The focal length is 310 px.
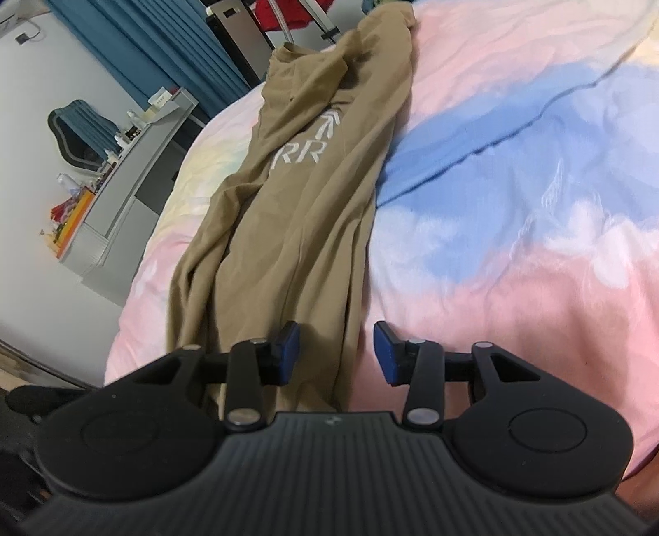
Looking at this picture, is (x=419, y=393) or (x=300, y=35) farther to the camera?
(x=300, y=35)

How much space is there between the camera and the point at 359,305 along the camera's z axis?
182mm

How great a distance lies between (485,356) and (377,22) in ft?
1.511

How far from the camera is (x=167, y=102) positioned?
150.4 cm

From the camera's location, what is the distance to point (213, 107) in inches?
72.74

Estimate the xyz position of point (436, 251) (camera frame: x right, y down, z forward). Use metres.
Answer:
(0.065, -0.003, 0.189)

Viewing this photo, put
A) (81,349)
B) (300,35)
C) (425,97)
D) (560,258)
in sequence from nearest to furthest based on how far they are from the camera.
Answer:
(560,258) → (425,97) → (81,349) → (300,35)

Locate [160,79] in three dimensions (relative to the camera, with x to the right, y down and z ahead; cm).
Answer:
(-122.5, -123.5, 164.0)

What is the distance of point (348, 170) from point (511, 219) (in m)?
0.123

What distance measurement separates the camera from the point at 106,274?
1025 mm

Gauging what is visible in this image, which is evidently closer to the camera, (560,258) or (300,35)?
(560,258)

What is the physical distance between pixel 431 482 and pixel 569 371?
124 mm

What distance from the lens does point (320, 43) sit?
133.5 cm

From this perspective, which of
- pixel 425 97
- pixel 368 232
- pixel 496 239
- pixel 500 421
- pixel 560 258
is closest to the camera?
pixel 500 421

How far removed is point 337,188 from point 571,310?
174 mm

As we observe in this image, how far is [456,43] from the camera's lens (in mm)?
318

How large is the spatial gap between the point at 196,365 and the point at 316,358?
0.290 feet

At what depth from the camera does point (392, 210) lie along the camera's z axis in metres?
0.224

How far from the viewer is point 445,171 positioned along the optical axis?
220 millimetres

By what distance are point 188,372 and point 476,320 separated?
14.3cm

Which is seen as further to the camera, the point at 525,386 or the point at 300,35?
the point at 300,35

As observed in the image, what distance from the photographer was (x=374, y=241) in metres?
0.215

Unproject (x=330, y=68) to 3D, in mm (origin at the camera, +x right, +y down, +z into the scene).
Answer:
(-5, -220, 314)
